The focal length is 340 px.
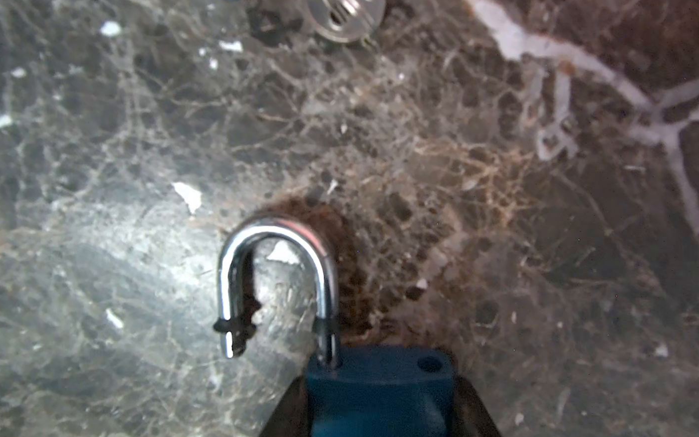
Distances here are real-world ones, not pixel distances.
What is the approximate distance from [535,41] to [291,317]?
9.3 cm

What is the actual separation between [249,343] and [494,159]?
82 millimetres

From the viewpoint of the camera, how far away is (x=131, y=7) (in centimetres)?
8.3

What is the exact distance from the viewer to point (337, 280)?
3.49 inches

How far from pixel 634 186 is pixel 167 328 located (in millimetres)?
132

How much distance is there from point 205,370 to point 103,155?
0.201 ft

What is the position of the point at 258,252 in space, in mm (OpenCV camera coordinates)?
(-24, 8, 94)

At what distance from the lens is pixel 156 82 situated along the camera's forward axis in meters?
0.086

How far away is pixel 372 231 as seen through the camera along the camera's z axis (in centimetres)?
9.0

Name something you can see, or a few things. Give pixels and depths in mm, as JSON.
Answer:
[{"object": "open blue padlock", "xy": [378, 433], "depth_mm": 83}, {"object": "marble table", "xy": [575, 256], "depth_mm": 88}]

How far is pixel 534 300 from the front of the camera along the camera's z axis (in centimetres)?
9.1

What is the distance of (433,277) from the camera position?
0.092 metres

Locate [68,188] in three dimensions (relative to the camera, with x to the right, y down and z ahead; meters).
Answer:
(-0.072, -0.008, 0.093)

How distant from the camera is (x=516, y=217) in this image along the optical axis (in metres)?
0.087

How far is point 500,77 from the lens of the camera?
8.0cm
